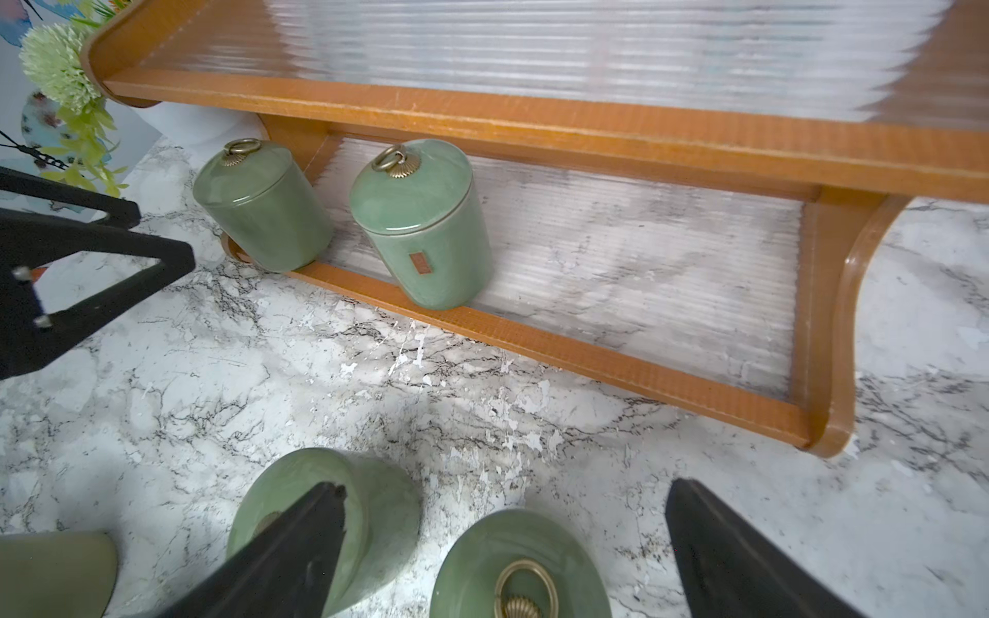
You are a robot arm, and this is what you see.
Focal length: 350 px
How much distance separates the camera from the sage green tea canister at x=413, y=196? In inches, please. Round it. 8 in
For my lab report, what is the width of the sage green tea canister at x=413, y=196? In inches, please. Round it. 3 in
